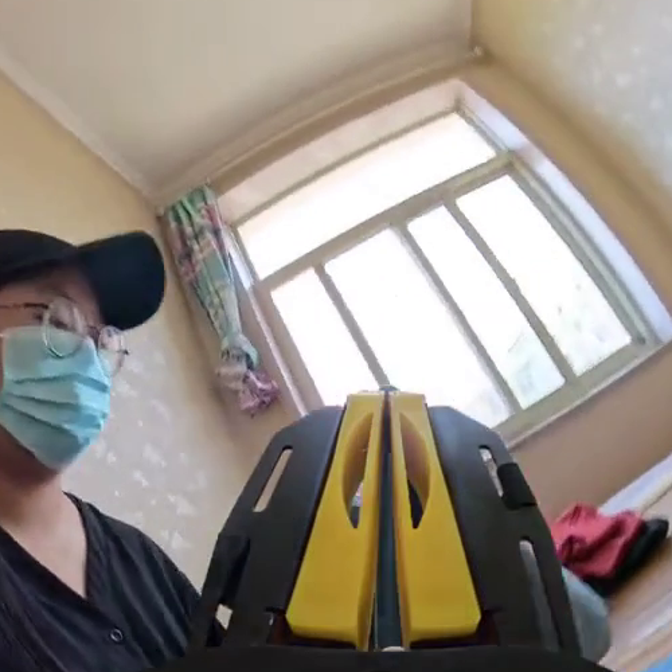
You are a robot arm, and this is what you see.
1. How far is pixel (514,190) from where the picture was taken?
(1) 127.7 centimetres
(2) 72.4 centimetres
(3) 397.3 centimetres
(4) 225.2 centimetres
4
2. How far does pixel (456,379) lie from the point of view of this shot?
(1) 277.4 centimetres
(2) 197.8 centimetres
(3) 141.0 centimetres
2
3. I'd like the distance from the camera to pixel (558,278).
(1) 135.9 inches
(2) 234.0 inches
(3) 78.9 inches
3
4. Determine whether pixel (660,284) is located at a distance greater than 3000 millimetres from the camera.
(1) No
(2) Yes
1
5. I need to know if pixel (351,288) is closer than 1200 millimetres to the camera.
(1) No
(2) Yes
1
